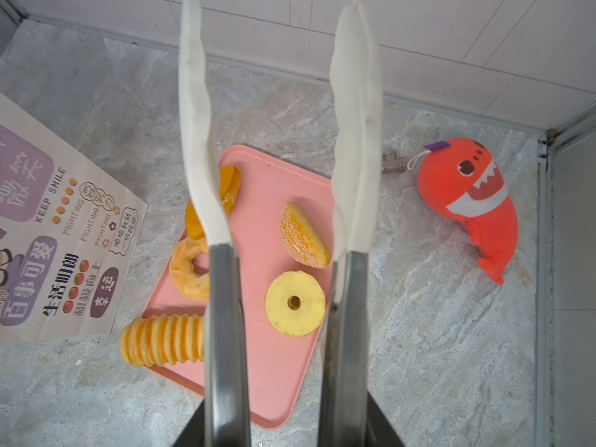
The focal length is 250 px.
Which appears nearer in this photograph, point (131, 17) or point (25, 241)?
point (25, 241)

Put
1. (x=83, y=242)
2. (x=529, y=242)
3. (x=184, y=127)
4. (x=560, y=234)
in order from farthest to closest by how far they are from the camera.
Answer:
1. (x=560, y=234)
2. (x=529, y=242)
3. (x=83, y=242)
4. (x=184, y=127)

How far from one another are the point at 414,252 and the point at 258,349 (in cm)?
30.1

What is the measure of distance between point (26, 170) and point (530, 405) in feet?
2.335

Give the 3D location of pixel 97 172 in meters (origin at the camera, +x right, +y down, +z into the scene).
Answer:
(-0.271, -0.064, 0.330)

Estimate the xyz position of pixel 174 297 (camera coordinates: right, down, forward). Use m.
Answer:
(-0.203, 0.113, 0.394)

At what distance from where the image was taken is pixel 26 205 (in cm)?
24.7

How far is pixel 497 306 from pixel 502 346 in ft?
0.189

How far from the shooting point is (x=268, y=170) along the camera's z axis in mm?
469

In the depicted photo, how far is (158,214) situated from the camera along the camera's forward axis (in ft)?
1.440

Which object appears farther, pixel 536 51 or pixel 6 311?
pixel 536 51

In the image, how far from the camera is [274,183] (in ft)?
1.512

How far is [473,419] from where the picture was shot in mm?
368

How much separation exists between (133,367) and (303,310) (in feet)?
0.835

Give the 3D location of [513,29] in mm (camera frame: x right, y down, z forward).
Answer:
(321, -270, 415)

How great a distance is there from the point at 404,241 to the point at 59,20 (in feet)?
2.794

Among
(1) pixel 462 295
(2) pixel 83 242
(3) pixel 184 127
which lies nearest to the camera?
(3) pixel 184 127

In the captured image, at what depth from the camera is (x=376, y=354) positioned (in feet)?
1.269

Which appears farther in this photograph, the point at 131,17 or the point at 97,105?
the point at 131,17

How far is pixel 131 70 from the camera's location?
1.732ft

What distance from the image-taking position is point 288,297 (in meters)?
0.359

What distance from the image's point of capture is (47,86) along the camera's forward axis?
50.9 centimetres

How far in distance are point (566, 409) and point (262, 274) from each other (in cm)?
50.9
